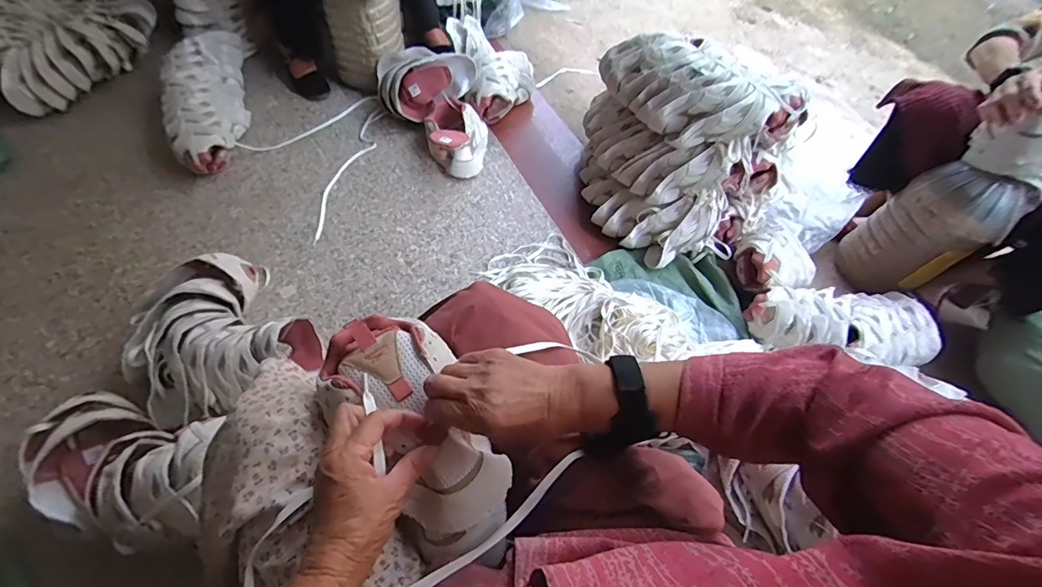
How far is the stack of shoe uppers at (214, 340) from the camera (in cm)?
84.1
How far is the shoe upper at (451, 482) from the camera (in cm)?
43.0
